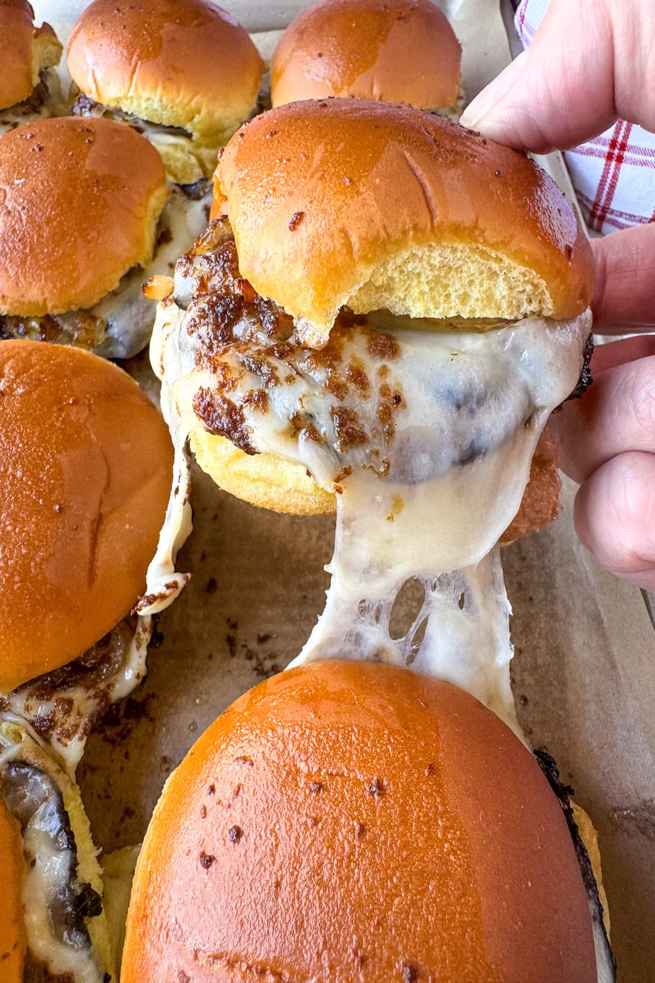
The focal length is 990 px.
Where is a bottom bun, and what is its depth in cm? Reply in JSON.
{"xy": [313, 499], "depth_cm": 17.1}
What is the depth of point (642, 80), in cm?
18.9
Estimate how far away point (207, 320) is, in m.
0.164
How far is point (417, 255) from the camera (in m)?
0.151
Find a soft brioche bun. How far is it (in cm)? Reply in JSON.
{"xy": [398, 217], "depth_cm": 14.5}
